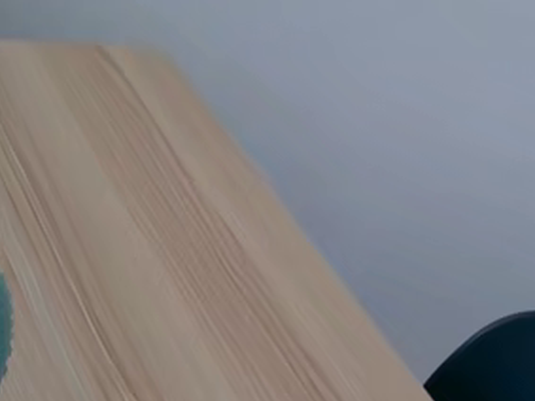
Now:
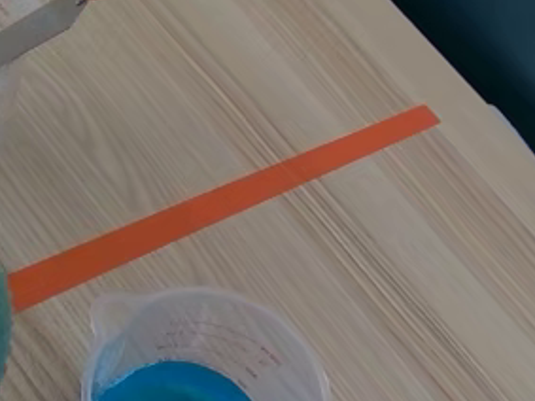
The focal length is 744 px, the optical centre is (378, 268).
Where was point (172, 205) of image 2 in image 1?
out of view
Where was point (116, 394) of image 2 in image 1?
out of view
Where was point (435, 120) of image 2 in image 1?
out of view
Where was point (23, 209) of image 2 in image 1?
out of view
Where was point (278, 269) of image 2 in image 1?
out of view
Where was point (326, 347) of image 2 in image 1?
out of view
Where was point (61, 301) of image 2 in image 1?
out of view
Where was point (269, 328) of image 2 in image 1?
out of view
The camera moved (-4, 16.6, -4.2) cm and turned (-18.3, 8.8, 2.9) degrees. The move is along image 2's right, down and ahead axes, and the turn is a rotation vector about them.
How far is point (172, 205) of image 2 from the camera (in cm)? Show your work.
Match in image 1: out of view, so can't triangulate
Depth by eye ≈ 41.9 cm
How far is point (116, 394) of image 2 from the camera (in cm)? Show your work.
Match in image 1: out of view, so can't triangulate
Depth by eye ≈ 31.9 cm
